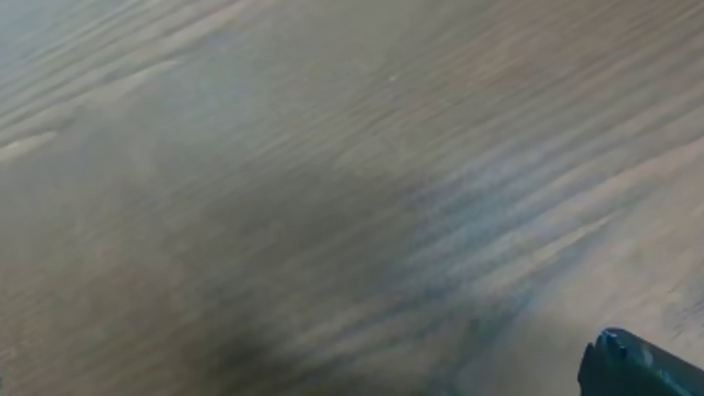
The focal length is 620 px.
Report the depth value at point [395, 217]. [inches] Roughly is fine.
9 inches
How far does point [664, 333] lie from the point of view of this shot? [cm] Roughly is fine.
19 centimetres
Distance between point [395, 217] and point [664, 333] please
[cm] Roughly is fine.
9 centimetres
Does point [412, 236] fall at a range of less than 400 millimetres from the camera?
yes
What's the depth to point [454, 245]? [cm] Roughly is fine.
22 centimetres
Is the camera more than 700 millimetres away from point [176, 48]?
no
